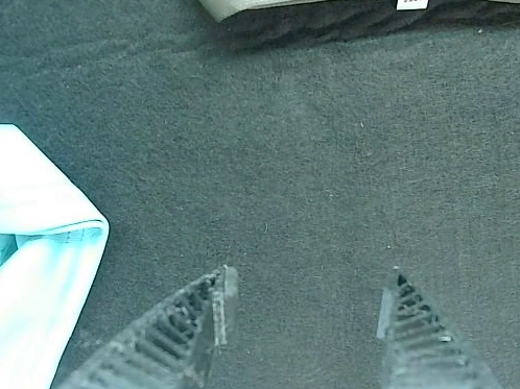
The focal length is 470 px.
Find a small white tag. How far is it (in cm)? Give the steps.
Pixel: (408, 1)
Edges: (397, 2), (427, 2)
Span in pixels = 427 - 397 = 30 px
Physical span: about 1.3 cm
Distance from the camera = focal length * physical span / span in pixels = 470 * 1.3 / 30 = 20.4 cm
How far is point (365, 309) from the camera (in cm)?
25.0
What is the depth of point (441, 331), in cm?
10.4
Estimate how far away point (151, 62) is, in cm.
23.0
